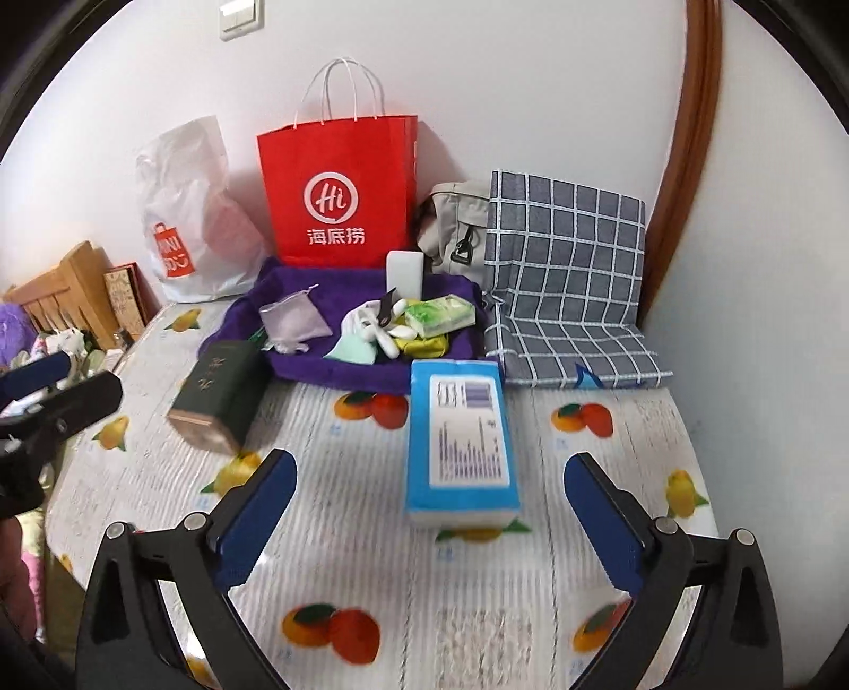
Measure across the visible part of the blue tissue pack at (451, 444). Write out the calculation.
Real size ~ 8.8 cm
Edge pixels: (407, 444), (511, 444)
Apparent size = 511 - 407 = 104 px
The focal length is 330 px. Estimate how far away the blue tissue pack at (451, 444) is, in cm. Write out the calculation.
Distance from the camera = focal length * real size / apparent size = 330 * 8.8 / 104 = 27.9 cm
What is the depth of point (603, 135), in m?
0.424
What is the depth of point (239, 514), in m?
0.067
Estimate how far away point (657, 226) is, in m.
0.502
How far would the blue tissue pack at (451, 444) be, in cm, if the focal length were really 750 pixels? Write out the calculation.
Distance from the camera = focal length * real size / apparent size = 750 * 8.8 / 104 = 63.5 cm
